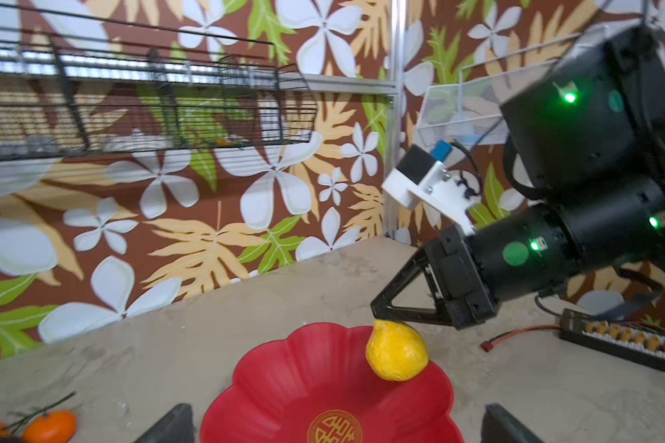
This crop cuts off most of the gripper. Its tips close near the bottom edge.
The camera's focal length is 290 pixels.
Input: If the gripper were to line up with the lemon at <395, 351>, would it shift left or right? Answer in JSON.
Output: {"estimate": "right"}
Input: In the hand cam, gripper up or down to aim squarely at the fruit bowl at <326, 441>? Answer in JSON.
Output: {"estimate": "down"}
Input: How much reach is still needed along the approach axis to get level with the lemon at <395, 351>? Give it in millimeters. Answer in JSON.
Output: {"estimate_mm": 133}
Input: Ignoring left-right and up-down, how far ahead of the fingers along the approach axis is the fruit bowl? Give it in millimeters. Answer in JSON.
Output: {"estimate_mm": 137}
